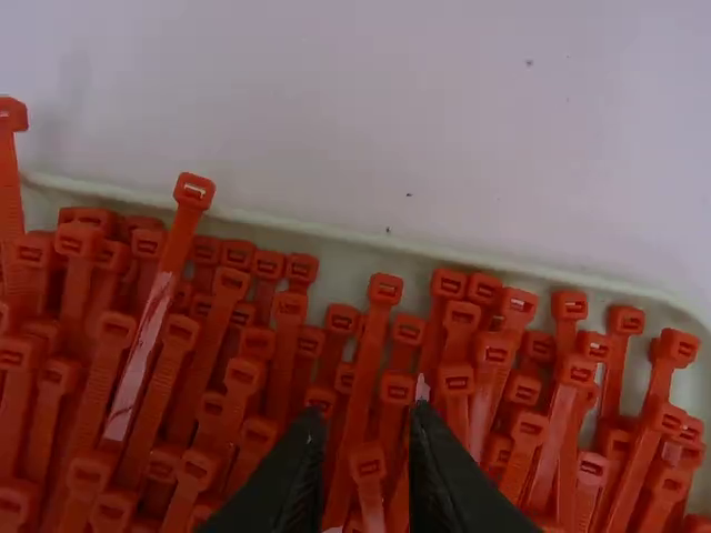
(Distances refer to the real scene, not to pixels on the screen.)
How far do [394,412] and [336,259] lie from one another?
1.85 inches

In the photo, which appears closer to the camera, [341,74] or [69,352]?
[69,352]

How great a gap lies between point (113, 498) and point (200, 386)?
0.032 m

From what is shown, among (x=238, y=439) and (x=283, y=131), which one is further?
(x=283, y=131)

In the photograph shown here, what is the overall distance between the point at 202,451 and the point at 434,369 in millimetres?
66

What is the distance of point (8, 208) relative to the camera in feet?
0.369

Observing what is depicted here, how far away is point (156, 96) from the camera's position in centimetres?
13.5

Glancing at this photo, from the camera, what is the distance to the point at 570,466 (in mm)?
121

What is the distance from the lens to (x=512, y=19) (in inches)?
5.71

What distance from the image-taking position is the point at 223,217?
122 mm

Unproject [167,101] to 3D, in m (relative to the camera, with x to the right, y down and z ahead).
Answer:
(-0.062, -0.053, 0.135)

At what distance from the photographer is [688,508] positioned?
0.127 metres

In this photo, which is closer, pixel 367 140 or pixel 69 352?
pixel 69 352

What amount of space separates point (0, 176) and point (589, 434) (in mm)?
181

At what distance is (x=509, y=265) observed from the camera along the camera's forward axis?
126 mm

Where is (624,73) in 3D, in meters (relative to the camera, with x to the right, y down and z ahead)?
(0.088, -0.067, 0.146)

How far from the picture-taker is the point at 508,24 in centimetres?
14.5
